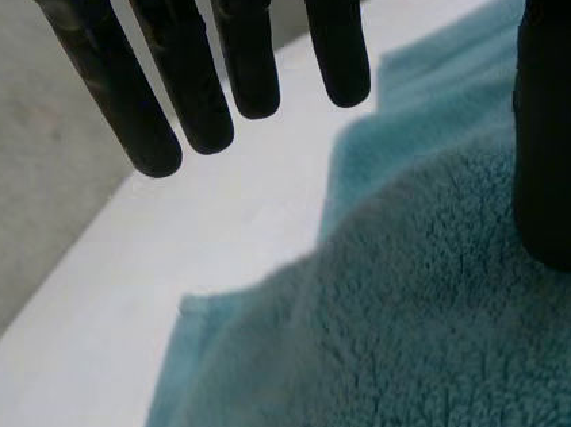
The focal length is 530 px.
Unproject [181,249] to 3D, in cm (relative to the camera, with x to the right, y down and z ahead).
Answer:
(-9.4, 3.3, 49.8)

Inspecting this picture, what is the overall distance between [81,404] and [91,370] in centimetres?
3.5

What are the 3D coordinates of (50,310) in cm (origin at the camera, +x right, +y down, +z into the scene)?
(-24.4, 10.1, 57.1)

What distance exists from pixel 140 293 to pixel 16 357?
15.8 centimetres

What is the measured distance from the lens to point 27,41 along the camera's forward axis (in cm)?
74.3

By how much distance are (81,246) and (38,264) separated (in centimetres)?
5.2

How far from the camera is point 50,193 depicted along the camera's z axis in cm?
70.2

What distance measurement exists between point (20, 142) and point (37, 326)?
0.26 metres

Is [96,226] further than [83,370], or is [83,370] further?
[96,226]

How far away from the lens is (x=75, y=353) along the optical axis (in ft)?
1.52

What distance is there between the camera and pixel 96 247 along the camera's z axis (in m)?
0.64

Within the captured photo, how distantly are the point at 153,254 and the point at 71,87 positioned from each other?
375 mm

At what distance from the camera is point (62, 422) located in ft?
1.27

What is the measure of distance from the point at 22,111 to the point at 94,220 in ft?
0.54

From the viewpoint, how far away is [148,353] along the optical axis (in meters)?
0.39

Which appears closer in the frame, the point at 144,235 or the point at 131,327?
the point at 131,327

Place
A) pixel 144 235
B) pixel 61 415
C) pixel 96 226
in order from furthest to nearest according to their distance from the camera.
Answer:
pixel 96 226, pixel 144 235, pixel 61 415

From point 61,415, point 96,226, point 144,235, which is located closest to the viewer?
point 61,415

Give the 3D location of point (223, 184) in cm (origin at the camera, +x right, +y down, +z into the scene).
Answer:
(-6.3, -3.0, 55.9)

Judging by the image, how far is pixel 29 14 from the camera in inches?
29.81

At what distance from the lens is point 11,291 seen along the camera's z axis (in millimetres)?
625

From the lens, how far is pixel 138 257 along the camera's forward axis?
54.4cm
